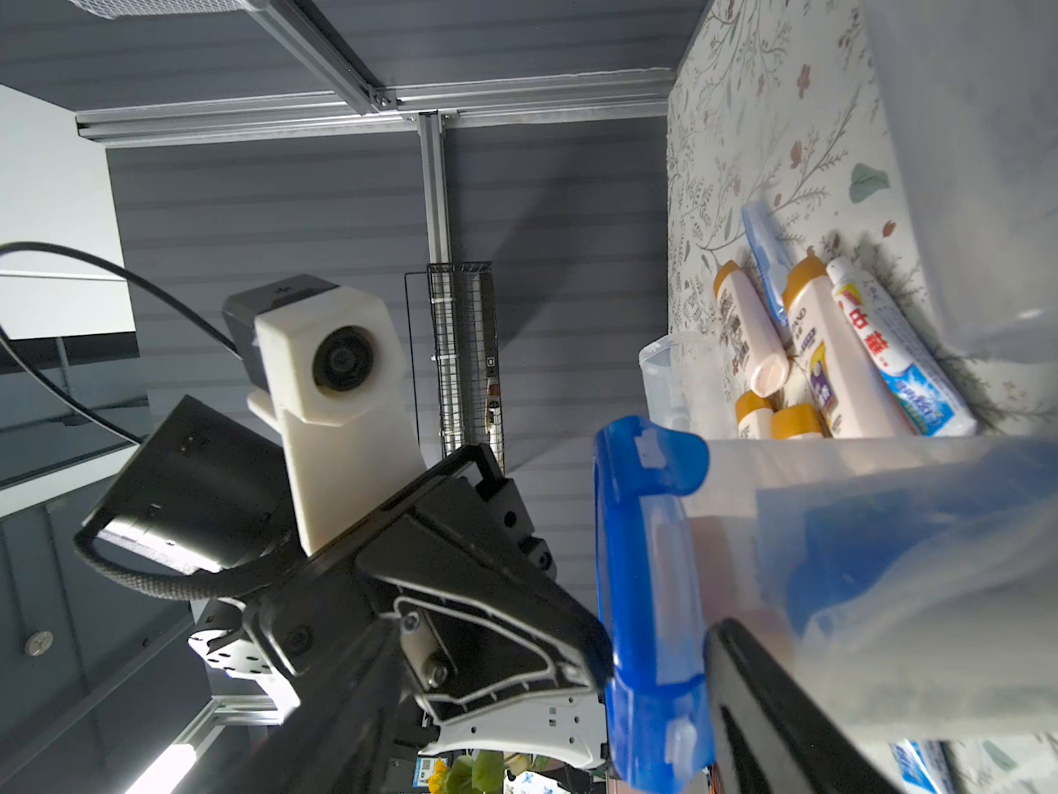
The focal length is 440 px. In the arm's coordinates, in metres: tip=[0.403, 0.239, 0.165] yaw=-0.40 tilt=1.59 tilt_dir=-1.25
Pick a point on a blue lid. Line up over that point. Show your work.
Blue lid: pixel (652, 461)
Spot straight below the gripper: (642, 644)
Gap right in the image ≈ 0.003 m
Gap up in the image ≈ -0.038 m (measured in the arm's xy plane; from this camera angle, the point appears above the landing spot)
Image right, in the arm's axes = (cos(yaw), sin(yaw)) = (cos(-0.40), sin(-0.40)) = (0.921, -0.389)
Image up, in the arm's axes = (-sin(yaw), cos(yaw)) = (0.389, 0.921)
Move = gap right · image right + gap up · image up = 0.003 · (0.921, -0.389) + (-0.038) · (0.389, 0.921) = (-0.012, -0.036) m
New position = tip + move = (0.403, 0.239) + (-0.012, -0.036) = (0.391, 0.203) m
Length of the move = √((-0.012)² + (-0.036)²) = 0.038 m
Already lined up (within 0.02 m)? 0.038 ≥ 0.02, so no
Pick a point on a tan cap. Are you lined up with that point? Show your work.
Tan cap: pixel (797, 420)
Spot straight below the gripper: (642, 644)
Gap right in the image ≈ 0.157 m
Gap up in the image ≈ -0.099 m (measured in the arm's xy plane; from this camera angle, the point appears above the landing spot)
Image right, in the arm's axes = (cos(yaw), sin(yaw)) = (cos(-0.40), sin(-0.40)) = (0.921, -0.389)
Image up, in the arm's axes = (-sin(yaw), cos(yaw)) = (0.389, 0.921)
Move = gap right · image right + gap up · image up = 0.157 · (0.921, -0.389) + (-0.099) · (0.389, 0.921) = (0.106, -0.152) m
New position = tip + move = (0.403, 0.239) + (0.106, -0.152) = (0.509, 0.087) m
Length of the move = √(0.106² + (-0.152)²) = 0.185 m
Lined up (within 0.02 m)? 0.185 ≥ 0.02, so no
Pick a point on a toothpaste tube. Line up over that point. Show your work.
Toothpaste tube: pixel (934, 406)
Spot straight below the gripper: (642, 644)
Gap right in the image ≈ 0.066 m
Gap up in the image ≈ -0.074 m (measured in the arm's xy plane; from this camera angle, the point appears above the landing spot)
Image right, in the arm's axes = (cos(yaw), sin(yaw)) = (cos(-0.40), sin(-0.40)) = (0.921, -0.389)
Image up, in the arm's axes = (-sin(yaw), cos(yaw)) = (0.389, 0.921)
Move = gap right · image right + gap up · image up = 0.066 · (0.921, -0.389) + (-0.074) · (0.389, 0.921) = (0.032, -0.094) m
New position = tip + move = (0.403, 0.239) + (0.032, -0.094) = (0.435, 0.145) m
Length of the move = √(0.032² + (-0.094)²) = 0.099 m
Already lined up (within 0.02 m)? 0.099 ≥ 0.02, so no
